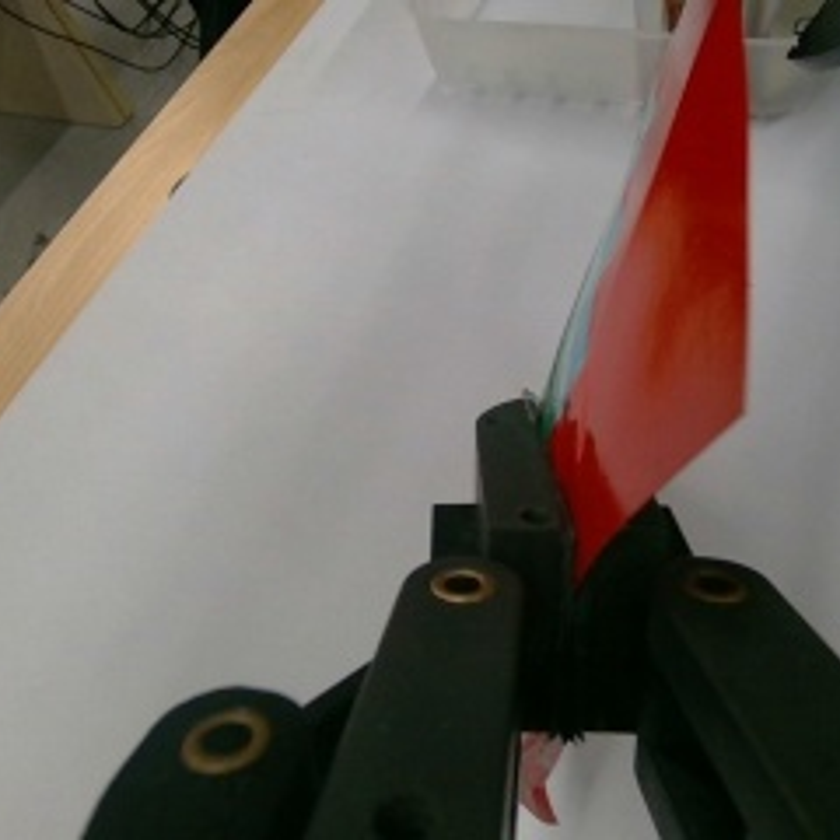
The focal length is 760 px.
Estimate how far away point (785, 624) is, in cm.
7.0
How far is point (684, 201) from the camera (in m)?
0.070
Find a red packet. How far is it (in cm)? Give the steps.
Position in the image: (645, 393)
Edges: (583, 580), (745, 95)
Span in pixels = sqrt((745 - 583)^2 + (580 - 95)^2) = 511 px
Physical span ≈ 5.0 cm
Depth = focal length * physical span / span in pixels = 760 * 5.0 / 511 = 7.4 cm
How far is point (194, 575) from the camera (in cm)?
32.1
